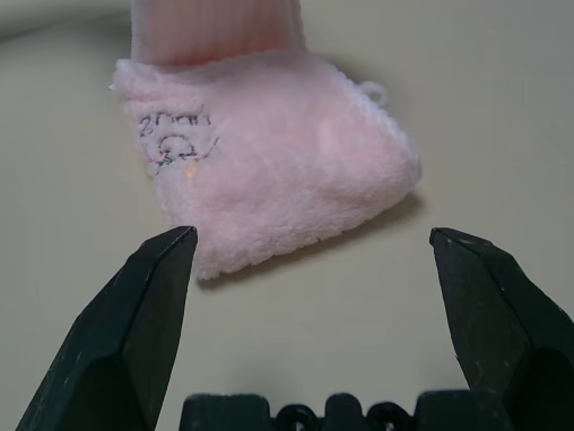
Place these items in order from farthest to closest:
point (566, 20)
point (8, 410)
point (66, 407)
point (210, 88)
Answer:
point (566, 20) > point (210, 88) > point (8, 410) > point (66, 407)

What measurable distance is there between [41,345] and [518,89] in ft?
1.138

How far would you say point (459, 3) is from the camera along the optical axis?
445 millimetres

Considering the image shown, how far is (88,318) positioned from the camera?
0.080 metres

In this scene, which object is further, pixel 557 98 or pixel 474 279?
pixel 557 98

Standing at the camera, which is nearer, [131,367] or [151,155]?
[131,367]

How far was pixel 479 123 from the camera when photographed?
0.300m

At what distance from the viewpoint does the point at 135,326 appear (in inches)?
3.15

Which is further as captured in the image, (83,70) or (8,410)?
(83,70)

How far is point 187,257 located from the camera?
0.376ft

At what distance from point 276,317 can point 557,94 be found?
0.940 ft

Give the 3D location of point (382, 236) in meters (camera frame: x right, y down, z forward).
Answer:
(0.047, 0.011, 0.223)

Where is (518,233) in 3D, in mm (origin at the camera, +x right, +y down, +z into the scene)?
(119, 9, 234)

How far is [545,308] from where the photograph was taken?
0.282 feet

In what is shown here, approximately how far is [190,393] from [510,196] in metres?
0.199

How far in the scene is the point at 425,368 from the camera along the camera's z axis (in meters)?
0.178

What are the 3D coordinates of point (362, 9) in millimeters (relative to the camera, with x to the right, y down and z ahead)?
(70, -193, 416)

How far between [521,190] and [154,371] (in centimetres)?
23.7

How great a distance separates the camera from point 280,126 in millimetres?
259

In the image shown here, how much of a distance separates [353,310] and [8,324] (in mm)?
142

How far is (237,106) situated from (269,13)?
0.254 feet

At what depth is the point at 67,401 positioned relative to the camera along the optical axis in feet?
0.214

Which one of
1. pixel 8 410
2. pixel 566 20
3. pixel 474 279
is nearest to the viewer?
pixel 474 279
